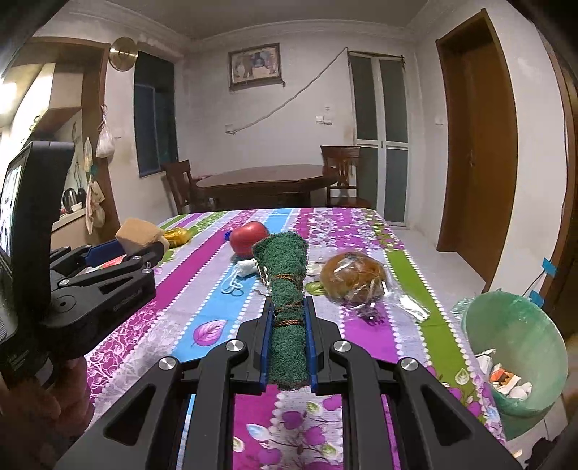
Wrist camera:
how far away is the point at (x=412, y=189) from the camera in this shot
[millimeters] ~2300 millimeters.
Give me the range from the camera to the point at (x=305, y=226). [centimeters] ~59.2 centimeters.
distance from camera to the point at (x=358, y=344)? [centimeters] ~22.3 centimeters.
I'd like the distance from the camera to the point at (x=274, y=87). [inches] ~79.4 inches.
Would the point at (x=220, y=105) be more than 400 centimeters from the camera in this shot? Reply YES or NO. NO.
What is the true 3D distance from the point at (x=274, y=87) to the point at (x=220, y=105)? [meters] ~0.674 meters.
